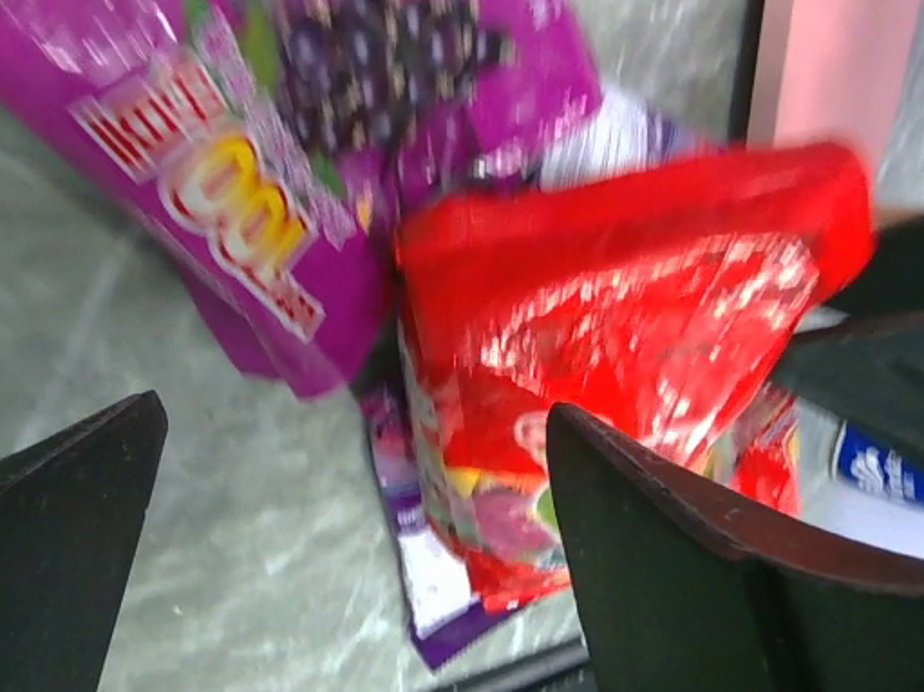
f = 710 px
Is the red candy bag at pixel (641, 297) within 10 cm of the gripper's fingertips, taking the shortest straight path? Return JSON. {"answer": true}
From the camera's view, to reach the purple bag at pixel (250, 62), which way must the red candy bag at pixel (641, 297) travel horizontally? Return JSON. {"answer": "left"}
Advancing 5 cm: do the gripper fingertips stop short of the purple bag at pixel (250, 62)? Return JSON. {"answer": true}
